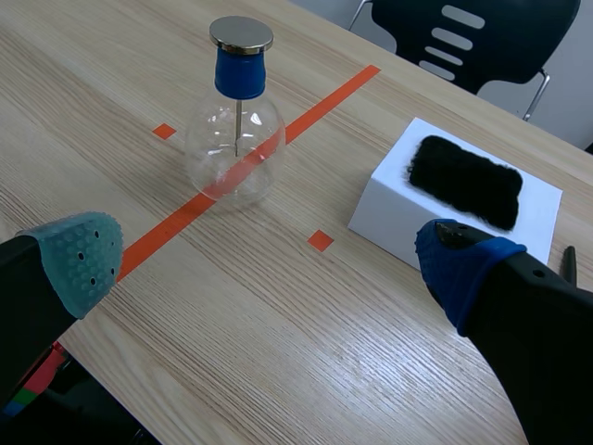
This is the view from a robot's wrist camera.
depth from camera for pixel (7,153)
Options: 120 mm | 353 mm | 206 mm
Answer:
353 mm
Tell me the distance from the viewpoint to pixel (208,316).
Options: 626 mm | 293 mm
Answer:
293 mm
Would you say pixel (312,76) lies more than 270 mm from where the camera is?
Options: No | Yes
Answer:
Yes
Estimate the distance from the camera to pixel (470,131).
Options: 1018 mm | 502 mm | 2063 mm | 248 mm
Answer:
502 mm
Along the viewing direction, how far away is pixel (364,213)?
Options: 239 mm | 169 mm | 338 mm | 478 mm
Answer:
338 mm
How far do you reckon pixel (312,76) is from pixel (306,170)?
Options: 872 mm | 187 mm | 403 mm
Answer:
187 mm
Is pixel (306,170) further away from the camera than pixel (359,402)?
Options: No | Yes
Answer:
Yes
Tell me the distance between pixel (470,131) and pixel (359,402).
Options: 397 mm | 824 mm | 191 mm
Answer:
397 mm
